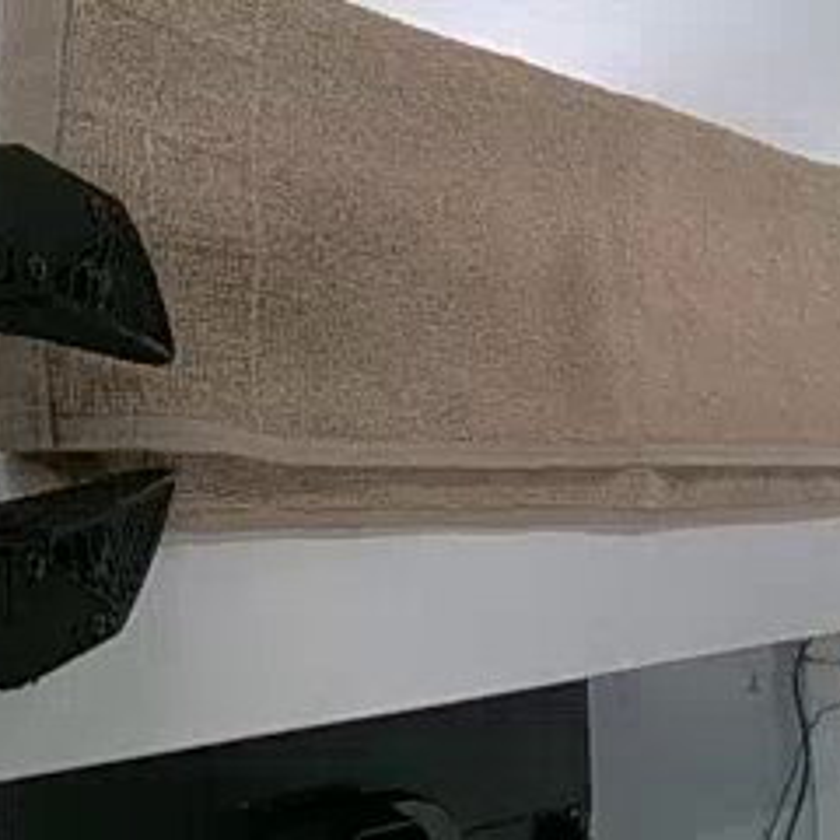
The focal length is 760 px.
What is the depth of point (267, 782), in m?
0.653
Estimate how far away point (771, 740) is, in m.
1.513
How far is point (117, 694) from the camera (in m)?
0.195
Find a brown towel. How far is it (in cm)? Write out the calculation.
Position in the image: (547, 306)
Edge pixels: (574, 82), (574, 519)
Size in pixels = 519 - 82 = 437 px
True size ~ 17.5 cm
Distance from the camera = focal length * true size / size in pixels = 760 * 17.5 / 437 = 30.4 cm
